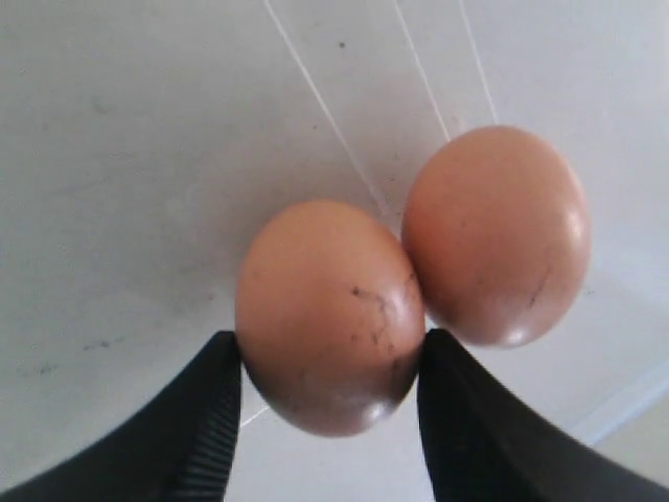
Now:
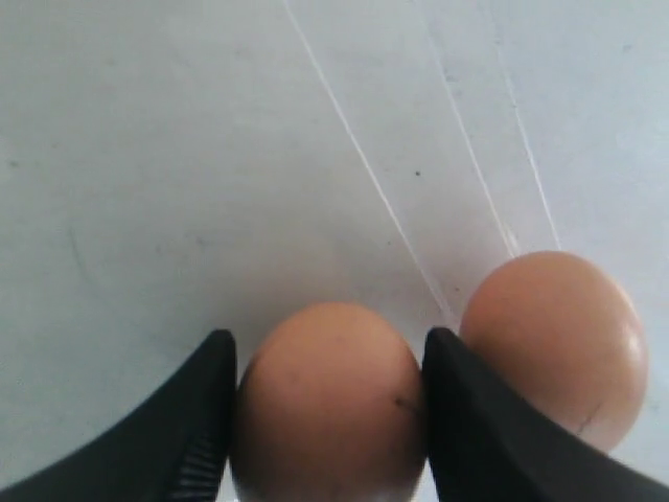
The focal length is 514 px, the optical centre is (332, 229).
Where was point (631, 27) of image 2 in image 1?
out of view
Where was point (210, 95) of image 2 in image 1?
out of view
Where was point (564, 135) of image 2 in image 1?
out of view
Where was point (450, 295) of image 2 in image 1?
[386, 185]
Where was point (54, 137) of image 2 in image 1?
out of view
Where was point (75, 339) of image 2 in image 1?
out of view
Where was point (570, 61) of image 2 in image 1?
out of view
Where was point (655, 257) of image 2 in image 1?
[602, 136]
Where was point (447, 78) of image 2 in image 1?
out of view
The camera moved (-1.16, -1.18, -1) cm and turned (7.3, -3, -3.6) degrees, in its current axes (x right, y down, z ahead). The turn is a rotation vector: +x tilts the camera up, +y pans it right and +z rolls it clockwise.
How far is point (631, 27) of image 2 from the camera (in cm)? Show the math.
Match in image 1: out of view, so can't triangulate
Estimated depth ≈ 13.5 cm
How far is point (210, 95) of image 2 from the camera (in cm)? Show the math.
Match in image 1: out of view, so can't triangulate
Estimated depth ≈ 10.8 cm
